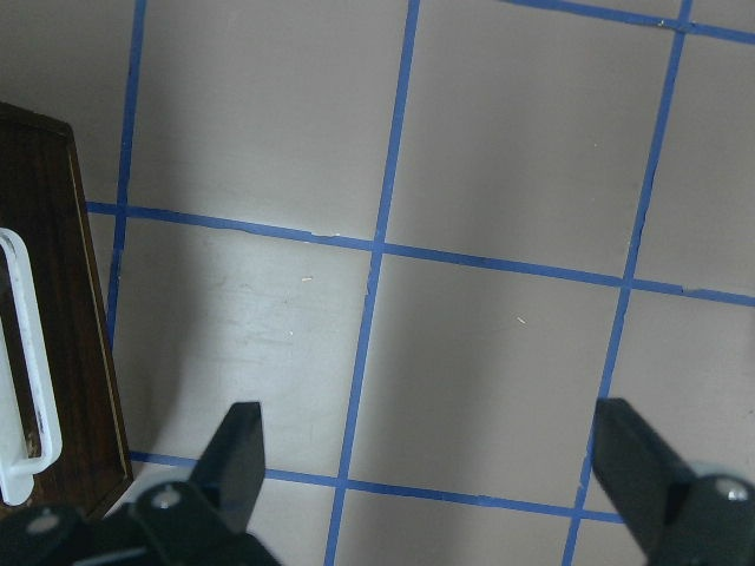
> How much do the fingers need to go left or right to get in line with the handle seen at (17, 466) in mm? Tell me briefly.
256 millimetres left, roughly.
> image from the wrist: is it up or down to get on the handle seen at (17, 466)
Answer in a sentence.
Nudge it down.
